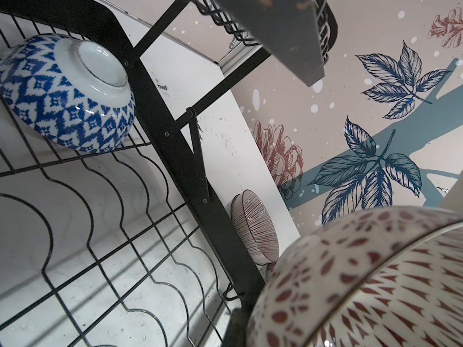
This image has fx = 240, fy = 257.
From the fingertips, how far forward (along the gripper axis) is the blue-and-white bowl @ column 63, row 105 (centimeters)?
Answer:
Approx. 14.5 centimeters.
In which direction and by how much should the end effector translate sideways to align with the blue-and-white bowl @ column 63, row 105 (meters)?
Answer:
About 0.157 meters left, I think.
